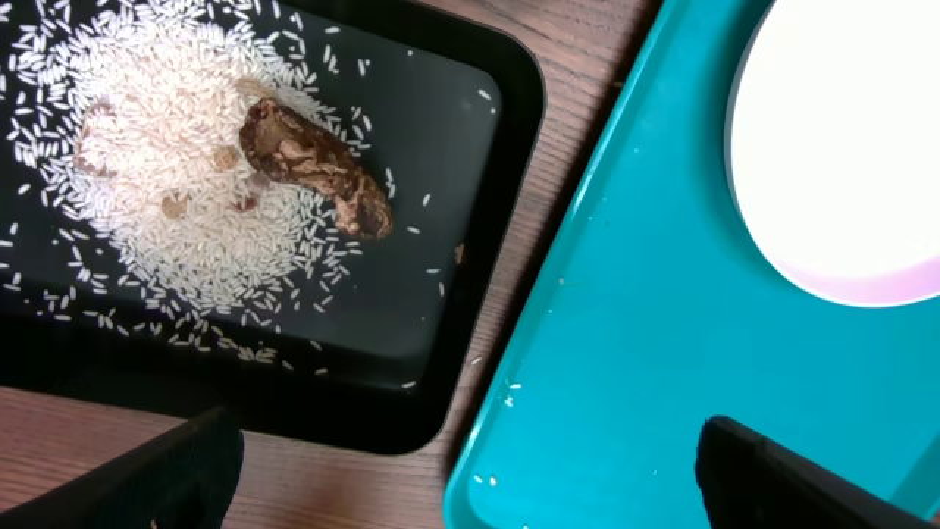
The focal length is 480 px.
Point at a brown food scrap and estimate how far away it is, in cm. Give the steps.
Location: (291, 149)
Edges: (247, 117), (393, 224)
Apparent size = √((393 − 247)² + (224 − 117)²) = 181 px
Actual size ≈ 7.1 cm
Depth = focal length × actual size / apparent size = 480 × 7.1 / 181 = 18.8 cm
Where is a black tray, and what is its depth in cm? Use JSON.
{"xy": [392, 335], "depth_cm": 24.3}
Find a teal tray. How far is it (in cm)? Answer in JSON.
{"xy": [670, 337], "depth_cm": 25.8}
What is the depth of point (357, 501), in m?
0.276
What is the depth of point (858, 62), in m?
0.221
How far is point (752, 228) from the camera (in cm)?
22.9
